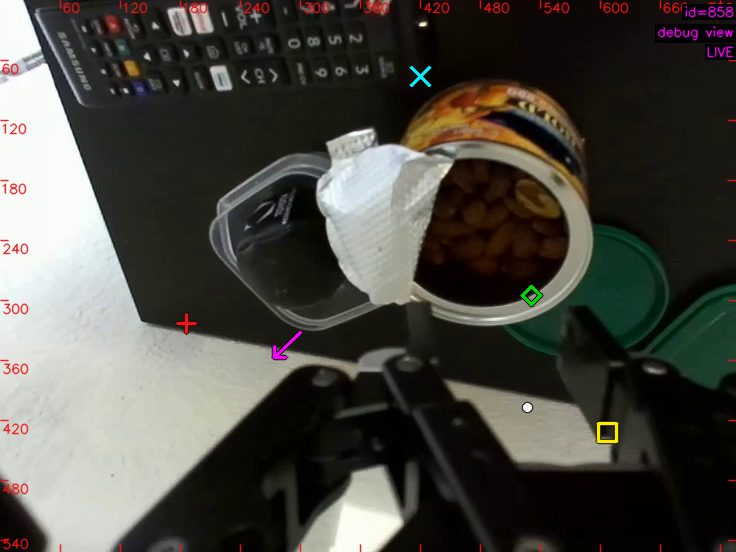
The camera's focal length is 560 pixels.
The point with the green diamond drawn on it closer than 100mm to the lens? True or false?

false

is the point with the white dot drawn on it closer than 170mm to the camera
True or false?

false

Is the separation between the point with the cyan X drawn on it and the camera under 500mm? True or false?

true

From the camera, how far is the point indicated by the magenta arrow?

approx. 412mm

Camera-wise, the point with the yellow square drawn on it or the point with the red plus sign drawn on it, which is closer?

the point with the yellow square drawn on it

